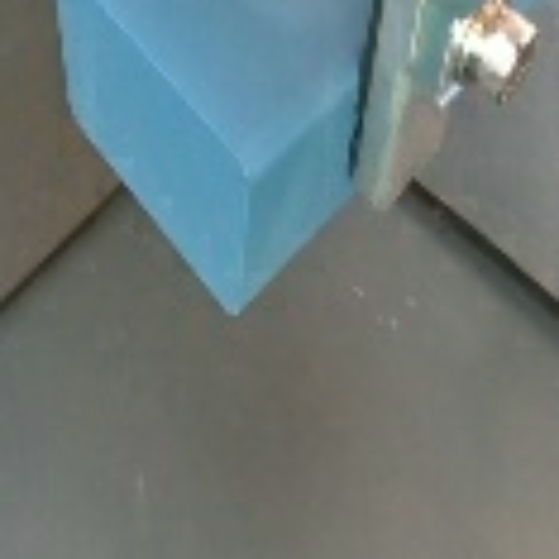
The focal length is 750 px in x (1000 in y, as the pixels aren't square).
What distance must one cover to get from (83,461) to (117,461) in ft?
0.04

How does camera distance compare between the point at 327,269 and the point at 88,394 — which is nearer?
the point at 88,394

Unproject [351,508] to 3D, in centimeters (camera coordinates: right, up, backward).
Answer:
(2.9, -7.0, -31.3)

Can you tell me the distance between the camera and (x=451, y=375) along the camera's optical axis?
343 mm

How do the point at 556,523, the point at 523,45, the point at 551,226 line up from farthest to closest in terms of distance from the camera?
the point at 551,226 → the point at 556,523 → the point at 523,45

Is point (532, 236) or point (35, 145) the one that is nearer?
point (35, 145)

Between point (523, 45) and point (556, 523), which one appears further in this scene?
point (556, 523)

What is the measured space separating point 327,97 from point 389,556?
0.22 m

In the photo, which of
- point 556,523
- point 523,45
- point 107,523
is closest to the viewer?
point 523,45

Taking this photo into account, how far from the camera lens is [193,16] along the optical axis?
0.13 m

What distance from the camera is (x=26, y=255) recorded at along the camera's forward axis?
0.33 metres

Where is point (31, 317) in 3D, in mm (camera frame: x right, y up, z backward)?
(-112, -13, -332)

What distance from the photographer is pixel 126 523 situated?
30.1cm

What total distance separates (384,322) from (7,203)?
175 millimetres

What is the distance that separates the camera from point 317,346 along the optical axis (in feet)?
1.12

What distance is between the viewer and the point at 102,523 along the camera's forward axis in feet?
0.98

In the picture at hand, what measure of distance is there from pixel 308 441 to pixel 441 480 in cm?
5.7

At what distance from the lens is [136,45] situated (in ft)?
0.40

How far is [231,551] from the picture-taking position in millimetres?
301

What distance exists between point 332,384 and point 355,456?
2.6 centimetres

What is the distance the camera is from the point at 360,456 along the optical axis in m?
0.32

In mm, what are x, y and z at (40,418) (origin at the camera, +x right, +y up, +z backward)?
(-101, -44, -314)

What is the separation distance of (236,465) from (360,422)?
5.6 centimetres
